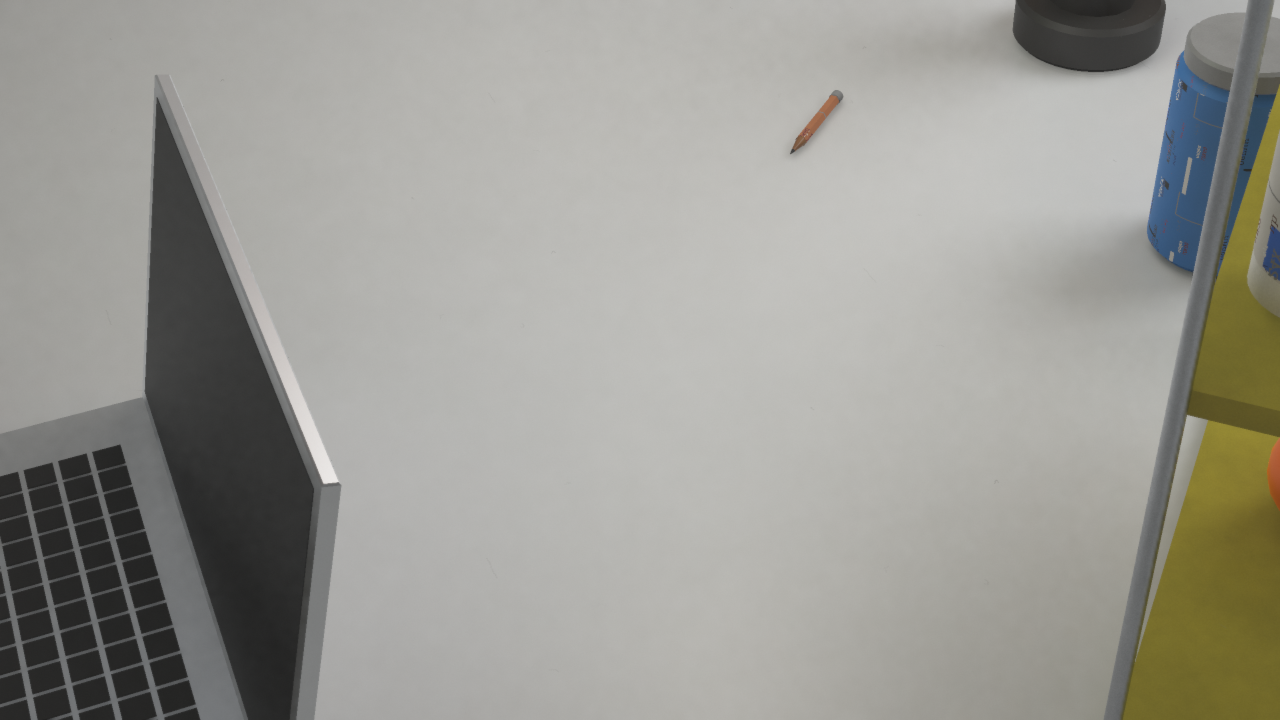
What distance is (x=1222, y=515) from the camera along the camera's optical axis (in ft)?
3.309

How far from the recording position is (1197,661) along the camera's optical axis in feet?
3.052

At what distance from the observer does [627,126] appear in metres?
1.344

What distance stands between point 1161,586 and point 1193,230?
29.1 cm

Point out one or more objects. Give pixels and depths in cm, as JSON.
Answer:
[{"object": "pencil", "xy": [817, 120], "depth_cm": 133.0}]

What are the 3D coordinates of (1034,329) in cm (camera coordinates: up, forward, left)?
(1.9, 115.5, -24.0)

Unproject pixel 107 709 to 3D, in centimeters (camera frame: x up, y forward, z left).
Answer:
(-17.0, 92.2, 25.9)

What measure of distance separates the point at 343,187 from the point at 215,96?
0.537 ft

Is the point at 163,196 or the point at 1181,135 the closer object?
the point at 163,196

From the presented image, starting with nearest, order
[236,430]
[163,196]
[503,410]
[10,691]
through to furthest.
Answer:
[236,430] → [10,691] → [163,196] → [503,410]

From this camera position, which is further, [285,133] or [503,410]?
[285,133]

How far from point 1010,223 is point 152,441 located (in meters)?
0.562

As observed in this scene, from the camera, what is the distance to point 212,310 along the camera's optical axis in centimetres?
90.3

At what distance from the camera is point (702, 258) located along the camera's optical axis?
122.0cm

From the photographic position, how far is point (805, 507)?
1.039 metres

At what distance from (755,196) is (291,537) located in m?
0.560

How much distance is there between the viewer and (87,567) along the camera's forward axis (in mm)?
997

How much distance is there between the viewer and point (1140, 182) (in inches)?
50.21
